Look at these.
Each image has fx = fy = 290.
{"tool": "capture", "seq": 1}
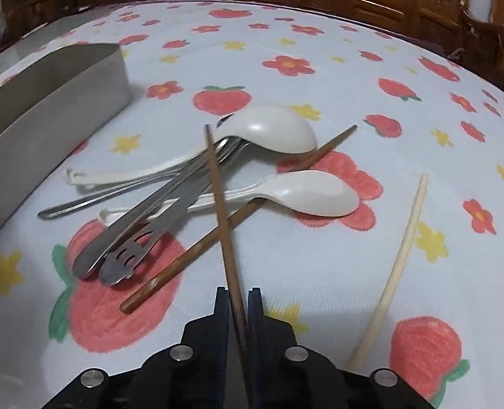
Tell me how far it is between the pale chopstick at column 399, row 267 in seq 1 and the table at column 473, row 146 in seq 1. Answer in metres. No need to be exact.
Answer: 0.20 m
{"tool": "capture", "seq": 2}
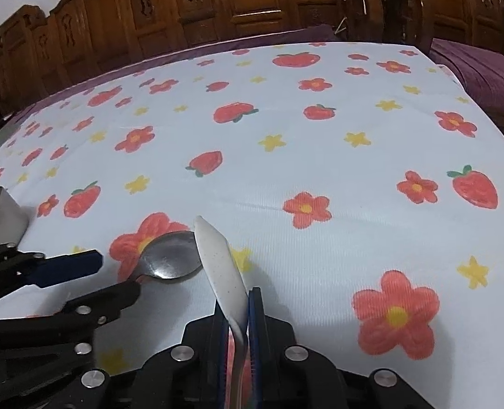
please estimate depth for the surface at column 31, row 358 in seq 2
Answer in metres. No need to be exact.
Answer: 0.08 m
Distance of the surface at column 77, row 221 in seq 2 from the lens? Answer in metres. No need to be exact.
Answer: 0.25 m
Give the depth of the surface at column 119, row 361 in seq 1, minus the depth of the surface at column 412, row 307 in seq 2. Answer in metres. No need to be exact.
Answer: -0.04 m
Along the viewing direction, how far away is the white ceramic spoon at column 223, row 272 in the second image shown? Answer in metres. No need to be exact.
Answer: 0.12 m
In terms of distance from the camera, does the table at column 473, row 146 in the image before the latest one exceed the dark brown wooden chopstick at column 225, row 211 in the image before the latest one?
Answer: yes
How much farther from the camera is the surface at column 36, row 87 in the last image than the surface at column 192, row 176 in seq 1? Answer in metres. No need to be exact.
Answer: 1.10 m
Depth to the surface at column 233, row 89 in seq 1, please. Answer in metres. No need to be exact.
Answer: 0.25 m
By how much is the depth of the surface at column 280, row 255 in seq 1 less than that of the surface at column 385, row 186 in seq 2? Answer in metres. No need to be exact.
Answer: 0.07 m
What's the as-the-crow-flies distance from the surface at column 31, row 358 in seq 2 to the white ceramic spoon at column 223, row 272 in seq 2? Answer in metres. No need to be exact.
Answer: 0.09 m
